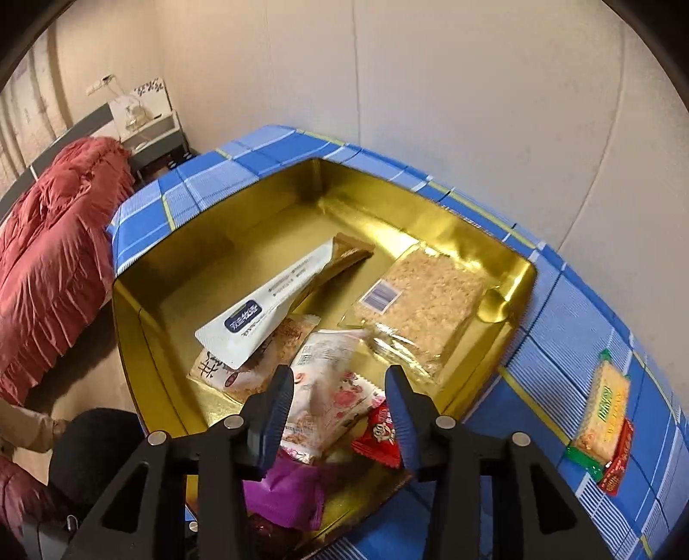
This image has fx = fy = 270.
what is distance of the point at column 410, row 233 to the camera
I need it in inches. No need to be exact. Spell it out. -> ten inches
Compare the depth of the point at column 409, row 229 and the point at column 426, row 188; which is closer to the camera? -> the point at column 409, row 229
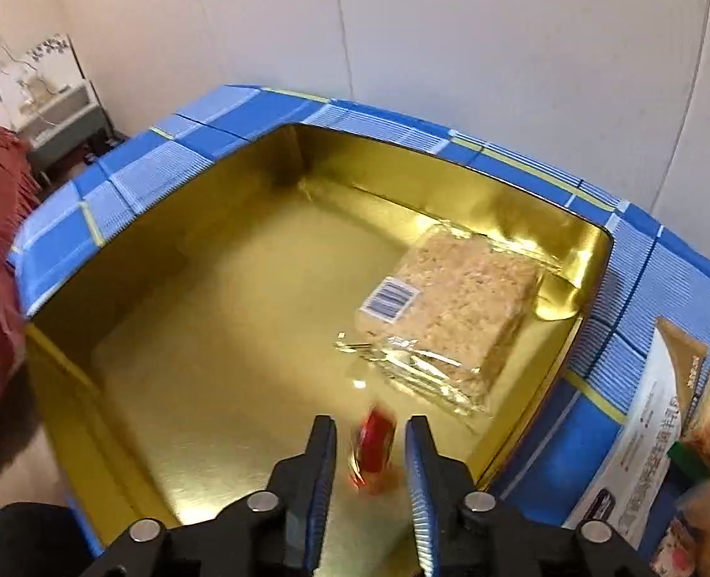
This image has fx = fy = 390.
what is distance of the point at column 54, row 421 to the camera
I need it in inches. No need to be exact. Spell it out. -> six inches
Compare the depth of the point at column 564, row 26 and the point at column 432, row 367; which is closer to the camera? -> the point at column 432, row 367
